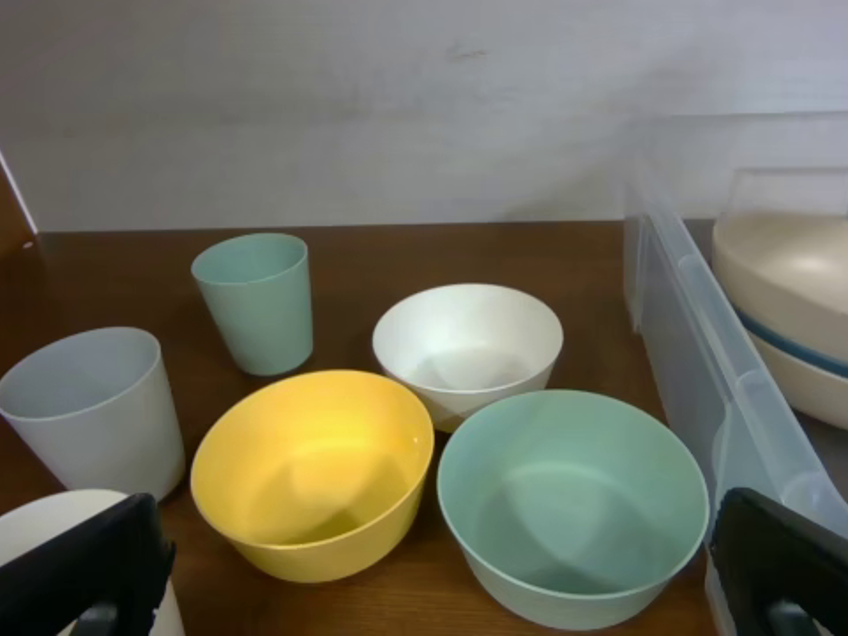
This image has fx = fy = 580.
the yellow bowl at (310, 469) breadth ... 10.6 cm
